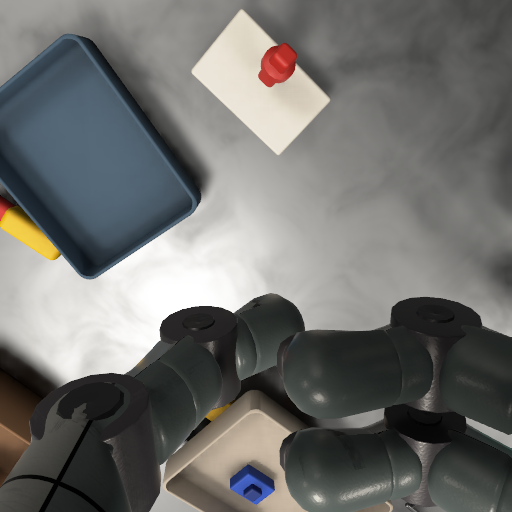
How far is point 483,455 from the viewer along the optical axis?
3.33 inches

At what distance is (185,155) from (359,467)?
0.293 metres

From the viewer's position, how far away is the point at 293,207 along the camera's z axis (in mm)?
357

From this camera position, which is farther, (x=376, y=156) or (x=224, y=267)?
(x=224, y=267)

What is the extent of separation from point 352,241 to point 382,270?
35 mm

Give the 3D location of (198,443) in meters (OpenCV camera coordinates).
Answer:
(-0.049, 0.158, 0.394)

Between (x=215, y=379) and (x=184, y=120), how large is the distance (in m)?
0.272

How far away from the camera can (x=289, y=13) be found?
12.26 inches

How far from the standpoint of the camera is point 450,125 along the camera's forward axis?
33.2 centimetres

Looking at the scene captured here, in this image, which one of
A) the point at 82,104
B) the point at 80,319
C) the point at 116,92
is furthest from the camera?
the point at 80,319

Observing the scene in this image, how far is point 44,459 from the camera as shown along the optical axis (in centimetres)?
6.8

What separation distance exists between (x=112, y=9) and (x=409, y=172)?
237 millimetres

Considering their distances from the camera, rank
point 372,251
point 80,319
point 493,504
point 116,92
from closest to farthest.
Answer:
point 493,504
point 116,92
point 372,251
point 80,319

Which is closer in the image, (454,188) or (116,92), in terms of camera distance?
(116,92)

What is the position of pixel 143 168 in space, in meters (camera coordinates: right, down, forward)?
(-0.084, -0.065, 0.348)

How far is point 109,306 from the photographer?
1.288ft

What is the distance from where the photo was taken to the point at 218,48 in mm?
304

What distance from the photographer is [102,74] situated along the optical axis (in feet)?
0.993

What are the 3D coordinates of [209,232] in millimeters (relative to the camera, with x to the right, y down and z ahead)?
(-37, -19, 367)

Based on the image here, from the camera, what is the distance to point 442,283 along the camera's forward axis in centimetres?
37.4

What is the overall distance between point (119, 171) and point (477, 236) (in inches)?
10.95
